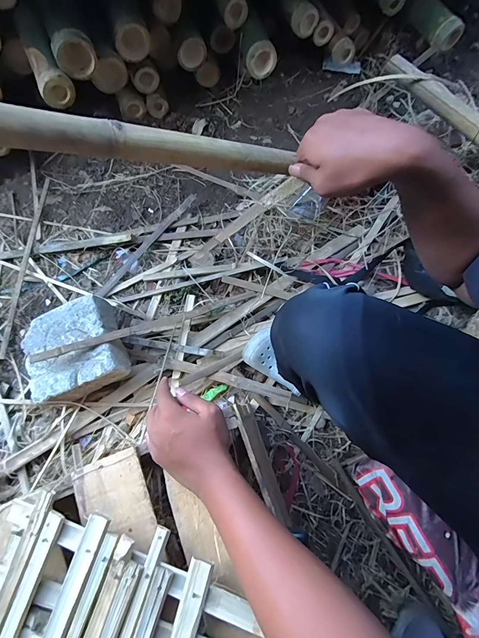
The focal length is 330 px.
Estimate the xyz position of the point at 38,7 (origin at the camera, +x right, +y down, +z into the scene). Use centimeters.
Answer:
(-45.7, -70.9, 74.3)

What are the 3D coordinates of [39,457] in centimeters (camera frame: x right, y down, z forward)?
(-46.4, 32.2, 75.7)

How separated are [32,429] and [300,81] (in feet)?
4.08

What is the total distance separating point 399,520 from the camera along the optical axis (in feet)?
1.66

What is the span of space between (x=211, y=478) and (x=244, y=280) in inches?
21.49

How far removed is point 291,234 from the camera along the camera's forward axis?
872mm

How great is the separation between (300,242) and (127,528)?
0.73 meters

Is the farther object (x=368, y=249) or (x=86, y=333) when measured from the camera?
(x=368, y=249)

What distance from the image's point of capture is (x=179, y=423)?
0.41 meters

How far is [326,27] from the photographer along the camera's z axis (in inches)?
36.10

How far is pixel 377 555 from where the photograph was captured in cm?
67.6

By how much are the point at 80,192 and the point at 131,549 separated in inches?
36.93

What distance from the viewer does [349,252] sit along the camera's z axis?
85.4 cm

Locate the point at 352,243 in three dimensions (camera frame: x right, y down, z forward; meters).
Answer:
(0.298, -0.199, 0.859)

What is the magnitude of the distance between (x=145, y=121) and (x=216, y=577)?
1.15 metres

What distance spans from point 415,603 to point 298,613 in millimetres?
590

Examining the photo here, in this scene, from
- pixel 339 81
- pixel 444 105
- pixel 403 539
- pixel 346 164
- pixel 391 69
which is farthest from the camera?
pixel 339 81

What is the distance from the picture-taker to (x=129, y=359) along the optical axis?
78.5 cm

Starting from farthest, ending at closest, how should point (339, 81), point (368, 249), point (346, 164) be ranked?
1. point (339, 81)
2. point (368, 249)
3. point (346, 164)

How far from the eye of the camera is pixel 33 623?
1.236ft

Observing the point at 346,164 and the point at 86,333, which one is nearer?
the point at 346,164

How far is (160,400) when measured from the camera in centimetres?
42.8

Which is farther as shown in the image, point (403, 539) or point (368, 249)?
point (368, 249)
